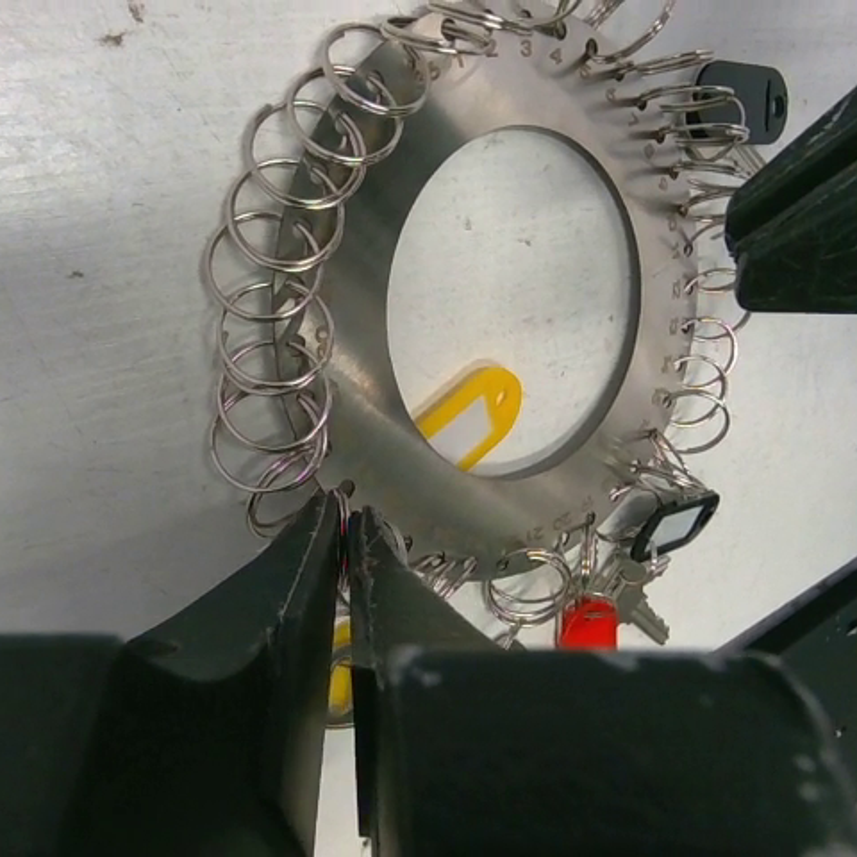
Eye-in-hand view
> A box must be placed so both the black-tagged key located at 759,84 and the yellow tag located at 474,415 are to its left in the image. Which one should it sit just beside, the yellow tag located at 474,415 or the black-tagged key located at 759,84?
the black-tagged key
> If the image were rotated 180 degrees, which side would the black-tagged key located at 759,84 be on, left or right?
left
